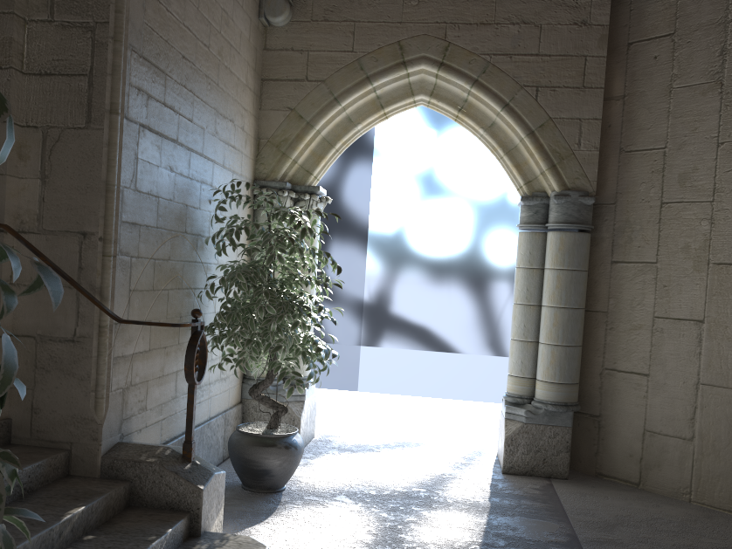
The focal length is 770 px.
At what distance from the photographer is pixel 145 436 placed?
11.1 feet

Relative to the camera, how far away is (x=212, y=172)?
163 inches

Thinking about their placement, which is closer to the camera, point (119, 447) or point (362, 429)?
point (119, 447)

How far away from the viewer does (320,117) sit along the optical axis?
16.2ft

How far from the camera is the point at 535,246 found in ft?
16.1

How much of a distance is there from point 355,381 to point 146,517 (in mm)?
8287

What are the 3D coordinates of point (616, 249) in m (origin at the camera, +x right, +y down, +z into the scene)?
(1.55, -0.16, 4.86)

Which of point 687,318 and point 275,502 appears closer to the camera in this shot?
point 275,502

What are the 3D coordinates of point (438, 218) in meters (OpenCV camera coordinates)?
(0.63, -0.48, 6.72)

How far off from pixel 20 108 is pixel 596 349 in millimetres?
3573

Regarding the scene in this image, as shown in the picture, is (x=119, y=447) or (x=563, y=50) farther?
(x=563, y=50)

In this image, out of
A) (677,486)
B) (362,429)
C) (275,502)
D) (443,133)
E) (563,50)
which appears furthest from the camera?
(443,133)

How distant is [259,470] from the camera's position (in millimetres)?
3896

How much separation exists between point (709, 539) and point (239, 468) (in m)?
2.34

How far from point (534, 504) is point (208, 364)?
1.93m

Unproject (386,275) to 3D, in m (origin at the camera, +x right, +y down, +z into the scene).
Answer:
(0.18, 0.01, 6.76)

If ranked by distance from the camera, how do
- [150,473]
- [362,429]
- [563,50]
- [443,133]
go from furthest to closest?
[443,133], [362,429], [563,50], [150,473]

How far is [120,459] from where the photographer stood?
9.68 ft

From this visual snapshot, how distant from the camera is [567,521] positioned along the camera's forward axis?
151 inches

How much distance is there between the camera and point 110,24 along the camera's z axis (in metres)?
2.97

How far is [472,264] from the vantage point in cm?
668

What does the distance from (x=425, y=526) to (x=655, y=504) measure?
4.91ft

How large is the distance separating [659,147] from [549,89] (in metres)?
0.74
